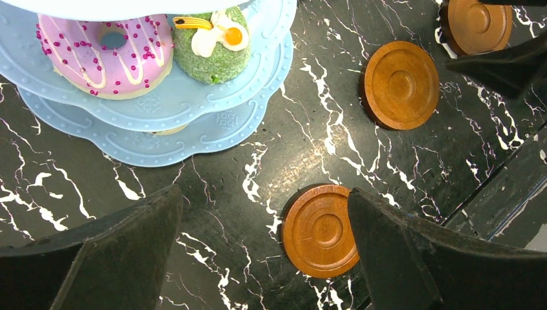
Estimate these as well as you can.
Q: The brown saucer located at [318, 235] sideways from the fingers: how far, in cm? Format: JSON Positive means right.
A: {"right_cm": 6}
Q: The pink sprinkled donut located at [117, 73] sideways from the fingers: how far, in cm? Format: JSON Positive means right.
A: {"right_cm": -8}
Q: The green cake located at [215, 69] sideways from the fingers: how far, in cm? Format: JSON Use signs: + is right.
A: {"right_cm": -3}
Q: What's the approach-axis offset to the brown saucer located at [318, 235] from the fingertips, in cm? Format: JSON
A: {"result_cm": 6}
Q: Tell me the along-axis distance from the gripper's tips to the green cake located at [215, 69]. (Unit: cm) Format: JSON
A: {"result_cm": 8}
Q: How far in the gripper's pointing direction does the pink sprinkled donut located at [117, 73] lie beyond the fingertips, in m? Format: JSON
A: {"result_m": 0.05}
